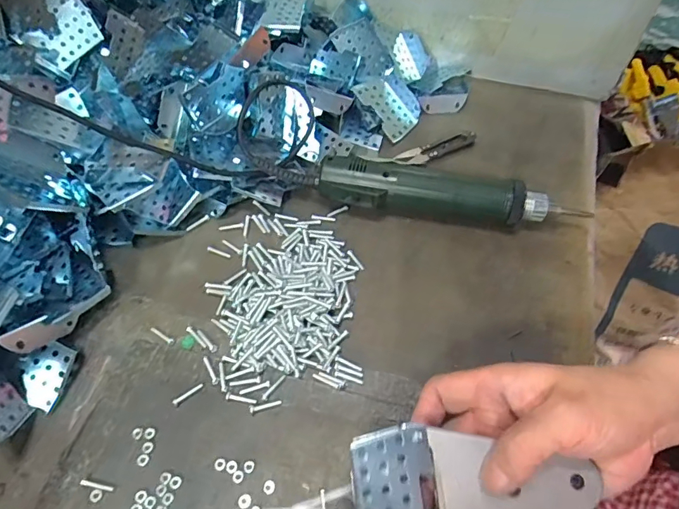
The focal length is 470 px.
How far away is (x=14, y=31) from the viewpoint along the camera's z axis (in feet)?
1.598

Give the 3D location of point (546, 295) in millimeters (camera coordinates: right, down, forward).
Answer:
(177, 35, 393)

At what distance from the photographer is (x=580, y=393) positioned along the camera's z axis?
24.5 centimetres

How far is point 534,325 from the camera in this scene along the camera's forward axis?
373mm

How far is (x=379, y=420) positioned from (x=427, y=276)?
135 mm

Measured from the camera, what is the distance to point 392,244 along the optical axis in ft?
1.403

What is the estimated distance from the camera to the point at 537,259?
41.8cm

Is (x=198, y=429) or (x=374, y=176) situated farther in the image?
(x=374, y=176)

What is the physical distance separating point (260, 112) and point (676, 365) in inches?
15.38

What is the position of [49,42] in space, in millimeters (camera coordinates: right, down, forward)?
(-292, -214, 489)

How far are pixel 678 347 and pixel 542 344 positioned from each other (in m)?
0.092

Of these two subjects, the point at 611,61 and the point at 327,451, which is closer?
the point at 327,451

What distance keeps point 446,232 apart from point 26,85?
0.374 meters

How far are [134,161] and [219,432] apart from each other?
227mm

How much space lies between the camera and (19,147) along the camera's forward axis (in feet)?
1.218

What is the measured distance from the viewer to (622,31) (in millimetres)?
487

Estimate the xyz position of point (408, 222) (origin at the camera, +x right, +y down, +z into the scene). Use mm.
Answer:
(65, -30, 441)

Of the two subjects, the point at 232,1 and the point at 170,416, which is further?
the point at 232,1

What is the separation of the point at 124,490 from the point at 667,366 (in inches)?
13.66

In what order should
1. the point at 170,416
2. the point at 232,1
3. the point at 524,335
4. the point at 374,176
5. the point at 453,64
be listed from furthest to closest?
the point at 453,64
the point at 232,1
the point at 374,176
the point at 524,335
the point at 170,416

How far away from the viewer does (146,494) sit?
306mm

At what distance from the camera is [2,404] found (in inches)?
12.79

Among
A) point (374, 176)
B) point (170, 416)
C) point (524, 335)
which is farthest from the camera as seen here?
point (374, 176)
